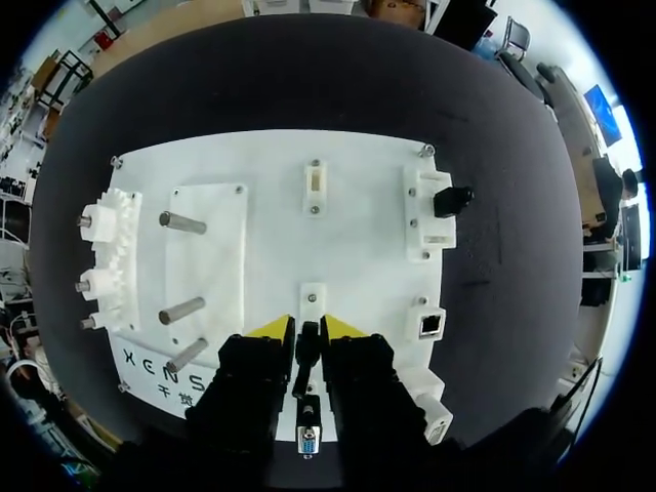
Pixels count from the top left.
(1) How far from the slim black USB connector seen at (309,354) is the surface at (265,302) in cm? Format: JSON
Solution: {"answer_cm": 5.5}
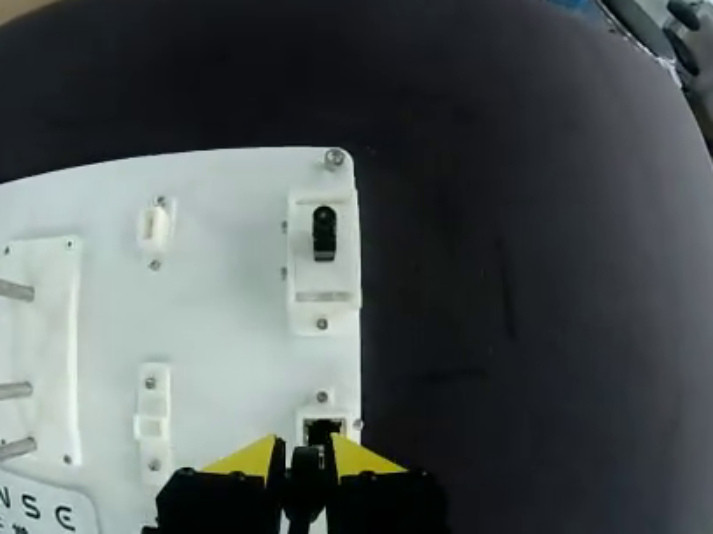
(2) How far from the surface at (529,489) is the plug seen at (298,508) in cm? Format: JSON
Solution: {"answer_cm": 15.5}
